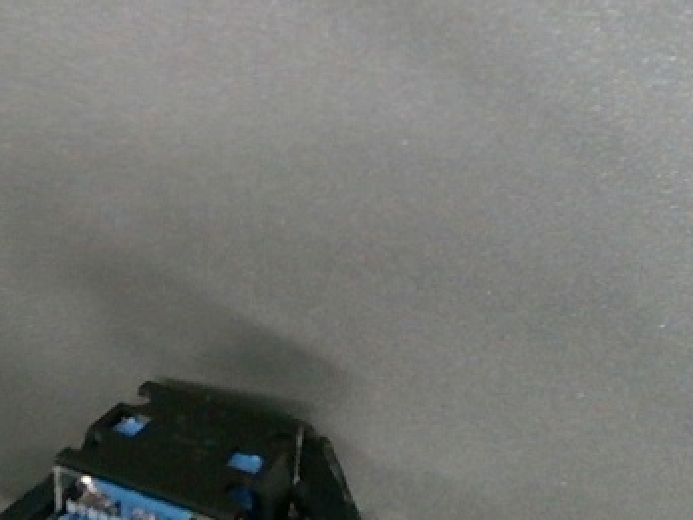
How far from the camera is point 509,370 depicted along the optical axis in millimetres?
159

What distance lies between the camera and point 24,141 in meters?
0.14

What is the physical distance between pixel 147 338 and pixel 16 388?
0.03 meters

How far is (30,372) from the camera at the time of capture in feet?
0.50

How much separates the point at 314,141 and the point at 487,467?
0.08 metres

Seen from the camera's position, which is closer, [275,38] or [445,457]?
[275,38]

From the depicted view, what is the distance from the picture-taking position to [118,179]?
139 millimetres

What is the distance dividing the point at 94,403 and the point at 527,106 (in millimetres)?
102

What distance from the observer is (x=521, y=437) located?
0.17 meters

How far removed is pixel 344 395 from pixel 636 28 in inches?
3.41

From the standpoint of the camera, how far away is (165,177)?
5.49 inches

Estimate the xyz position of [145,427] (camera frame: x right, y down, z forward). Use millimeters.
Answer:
(-36, 30, 137)

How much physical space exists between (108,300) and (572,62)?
9.6 centimetres

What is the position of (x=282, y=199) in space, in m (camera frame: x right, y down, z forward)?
(-0.012, -0.011, 0.143)

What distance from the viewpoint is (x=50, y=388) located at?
0.15 metres

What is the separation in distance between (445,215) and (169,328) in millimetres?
58

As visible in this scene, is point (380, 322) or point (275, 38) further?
point (380, 322)

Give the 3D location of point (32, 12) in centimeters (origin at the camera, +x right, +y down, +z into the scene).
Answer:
(-5.5, -4.3, 12.7)

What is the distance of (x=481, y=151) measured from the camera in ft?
0.47

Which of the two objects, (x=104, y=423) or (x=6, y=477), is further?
(x=6, y=477)

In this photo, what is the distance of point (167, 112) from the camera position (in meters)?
0.14
